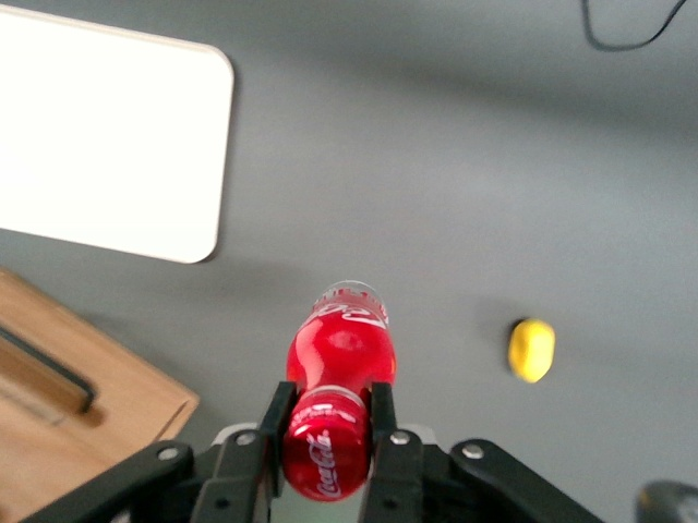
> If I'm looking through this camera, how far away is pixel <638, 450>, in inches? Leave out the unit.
24.2
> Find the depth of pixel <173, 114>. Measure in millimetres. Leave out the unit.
504
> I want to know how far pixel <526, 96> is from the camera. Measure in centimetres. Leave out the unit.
49.7
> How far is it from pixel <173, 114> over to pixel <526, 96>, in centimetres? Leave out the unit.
42.3
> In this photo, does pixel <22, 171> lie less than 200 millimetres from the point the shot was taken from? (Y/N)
N
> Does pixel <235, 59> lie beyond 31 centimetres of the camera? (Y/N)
Y
